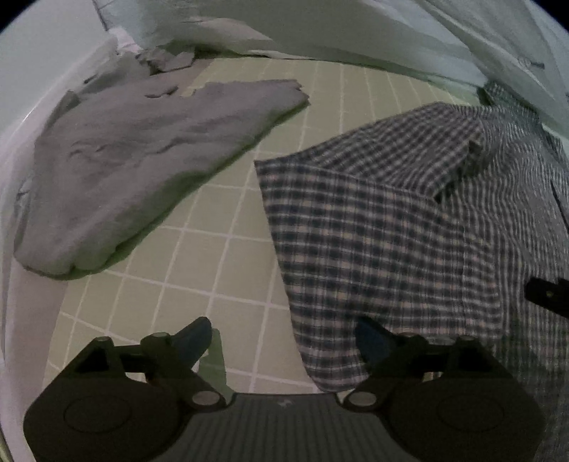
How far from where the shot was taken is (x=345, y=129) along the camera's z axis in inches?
9.92

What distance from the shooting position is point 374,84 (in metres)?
0.31

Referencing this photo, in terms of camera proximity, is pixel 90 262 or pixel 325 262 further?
pixel 90 262

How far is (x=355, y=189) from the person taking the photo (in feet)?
0.50

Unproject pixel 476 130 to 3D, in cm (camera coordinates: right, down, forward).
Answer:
(21.5, -14.0, 21.5)

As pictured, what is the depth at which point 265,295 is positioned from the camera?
17.2 cm

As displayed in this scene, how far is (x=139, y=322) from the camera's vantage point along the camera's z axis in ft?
0.53

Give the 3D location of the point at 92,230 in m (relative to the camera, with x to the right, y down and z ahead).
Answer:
(-0.152, -0.019, 0.166)

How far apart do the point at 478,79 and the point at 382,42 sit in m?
0.19

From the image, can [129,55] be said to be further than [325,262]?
Yes

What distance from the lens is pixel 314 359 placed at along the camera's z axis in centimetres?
14.5

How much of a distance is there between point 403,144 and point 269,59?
0.923 ft

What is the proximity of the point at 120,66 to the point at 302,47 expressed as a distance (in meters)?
0.31

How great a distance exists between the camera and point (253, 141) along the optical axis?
240 millimetres

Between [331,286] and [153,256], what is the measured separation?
5.25 inches

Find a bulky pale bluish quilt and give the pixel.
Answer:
(355,32)

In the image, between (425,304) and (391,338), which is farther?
(425,304)

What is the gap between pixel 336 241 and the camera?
147 millimetres
